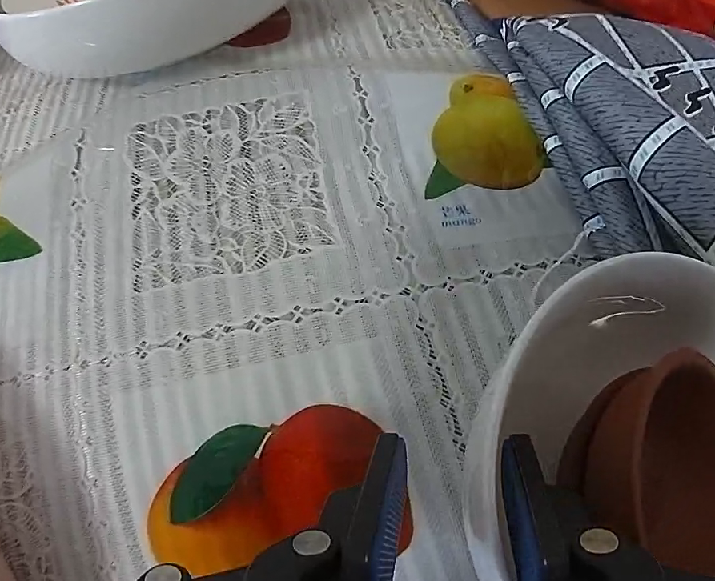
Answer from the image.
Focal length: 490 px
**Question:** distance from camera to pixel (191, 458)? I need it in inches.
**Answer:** 5.6 in

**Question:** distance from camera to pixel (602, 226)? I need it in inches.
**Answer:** 7.0 in

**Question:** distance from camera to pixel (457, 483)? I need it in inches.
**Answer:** 5.6 in

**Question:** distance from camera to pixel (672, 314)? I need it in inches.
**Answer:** 4.8 in

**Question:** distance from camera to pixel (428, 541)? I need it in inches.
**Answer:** 5.3 in

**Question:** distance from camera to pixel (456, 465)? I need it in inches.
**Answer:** 5.7 in

